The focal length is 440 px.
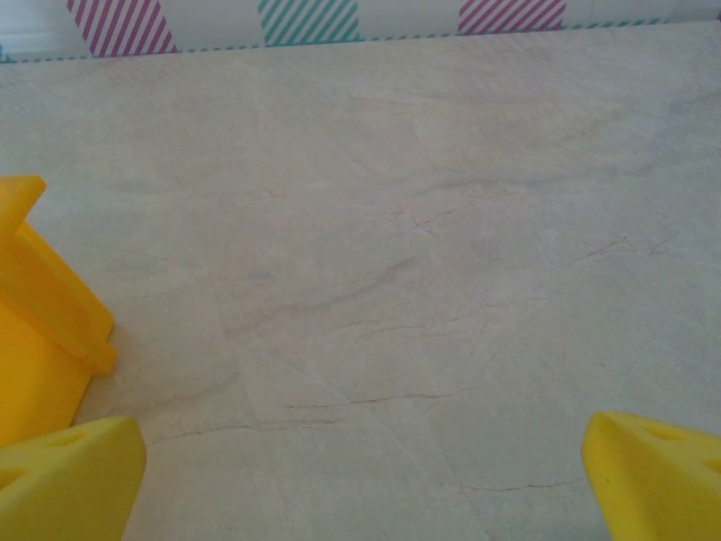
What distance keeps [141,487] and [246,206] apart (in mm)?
146

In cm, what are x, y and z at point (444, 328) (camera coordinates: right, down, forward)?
(3.8, 2.4, 18.7)

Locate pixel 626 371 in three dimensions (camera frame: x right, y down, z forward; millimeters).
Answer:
(104, 38, 168)

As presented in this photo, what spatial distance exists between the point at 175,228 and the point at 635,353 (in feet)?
0.74

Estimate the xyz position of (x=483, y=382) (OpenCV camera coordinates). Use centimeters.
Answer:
(4.9, 4.2, 17.0)

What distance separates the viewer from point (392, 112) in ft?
0.97

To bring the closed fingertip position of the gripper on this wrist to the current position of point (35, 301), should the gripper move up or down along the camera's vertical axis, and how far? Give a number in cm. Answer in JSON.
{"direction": "up", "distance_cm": 2.6}

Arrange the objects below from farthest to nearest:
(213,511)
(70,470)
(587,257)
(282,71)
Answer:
1. (282,71)
2. (587,257)
3. (213,511)
4. (70,470)

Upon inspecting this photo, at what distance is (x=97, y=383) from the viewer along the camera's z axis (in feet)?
0.60

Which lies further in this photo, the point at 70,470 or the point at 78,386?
the point at 78,386

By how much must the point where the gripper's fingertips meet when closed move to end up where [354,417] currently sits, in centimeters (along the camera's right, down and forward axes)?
(-0.2, 1.9, 7.3)

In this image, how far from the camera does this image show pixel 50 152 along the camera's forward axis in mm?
301

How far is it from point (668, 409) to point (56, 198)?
32.9 cm

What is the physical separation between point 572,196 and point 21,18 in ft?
1.61

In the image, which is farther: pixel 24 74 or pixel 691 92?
pixel 24 74

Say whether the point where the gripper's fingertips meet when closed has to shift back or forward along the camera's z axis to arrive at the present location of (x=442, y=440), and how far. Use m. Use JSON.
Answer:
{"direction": "forward", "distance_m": 0.065}

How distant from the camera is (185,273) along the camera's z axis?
0.22 meters

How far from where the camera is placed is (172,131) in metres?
0.30

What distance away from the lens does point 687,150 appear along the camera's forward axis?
0.25m

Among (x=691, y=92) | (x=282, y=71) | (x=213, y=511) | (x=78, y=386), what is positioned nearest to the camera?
(x=213, y=511)

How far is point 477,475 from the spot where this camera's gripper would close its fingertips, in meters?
0.08

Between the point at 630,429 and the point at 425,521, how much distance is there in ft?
0.28

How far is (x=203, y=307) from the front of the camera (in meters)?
0.20

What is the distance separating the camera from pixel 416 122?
0.28m

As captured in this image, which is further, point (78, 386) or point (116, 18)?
point (116, 18)

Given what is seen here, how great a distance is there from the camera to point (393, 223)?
0.23 metres

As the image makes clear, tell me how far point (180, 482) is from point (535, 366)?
13.9 cm
